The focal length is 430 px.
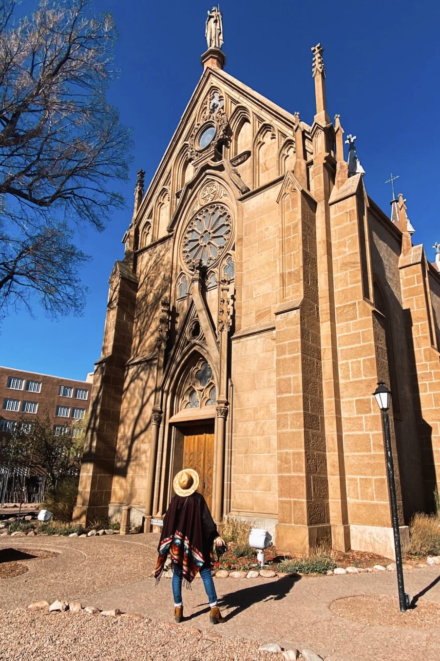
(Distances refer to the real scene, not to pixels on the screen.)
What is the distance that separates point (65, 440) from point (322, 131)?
21.0 metres

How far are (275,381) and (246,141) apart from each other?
350 inches

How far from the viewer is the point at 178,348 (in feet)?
45.2

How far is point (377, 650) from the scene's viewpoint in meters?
3.99

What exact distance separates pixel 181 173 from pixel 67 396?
48.3 metres

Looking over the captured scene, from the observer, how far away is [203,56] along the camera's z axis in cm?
1822

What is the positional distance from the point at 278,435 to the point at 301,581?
3.09m

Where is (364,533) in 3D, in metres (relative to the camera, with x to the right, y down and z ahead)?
(2.99, 4.20, 8.80)

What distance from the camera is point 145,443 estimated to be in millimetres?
13939

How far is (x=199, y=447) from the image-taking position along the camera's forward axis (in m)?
12.8

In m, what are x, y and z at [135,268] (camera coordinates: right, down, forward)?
(-3.51, -2.56, 17.98)

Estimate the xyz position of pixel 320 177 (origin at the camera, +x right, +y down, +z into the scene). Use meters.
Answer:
(2.75, -4.16, 11.74)

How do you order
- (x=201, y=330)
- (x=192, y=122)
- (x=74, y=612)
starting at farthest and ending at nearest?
(x=192, y=122)
(x=201, y=330)
(x=74, y=612)

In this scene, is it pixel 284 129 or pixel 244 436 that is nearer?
pixel 244 436

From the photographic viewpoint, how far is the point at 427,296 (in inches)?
584

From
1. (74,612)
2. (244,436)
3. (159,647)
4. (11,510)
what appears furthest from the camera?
(11,510)

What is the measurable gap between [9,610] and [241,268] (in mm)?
9922

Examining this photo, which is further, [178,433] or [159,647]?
[178,433]

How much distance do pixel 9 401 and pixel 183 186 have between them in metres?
46.1

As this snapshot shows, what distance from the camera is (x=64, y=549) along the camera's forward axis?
382 inches

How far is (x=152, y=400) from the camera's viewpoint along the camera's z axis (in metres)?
14.2

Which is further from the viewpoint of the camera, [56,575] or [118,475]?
[118,475]

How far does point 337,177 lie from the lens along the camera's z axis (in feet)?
39.5
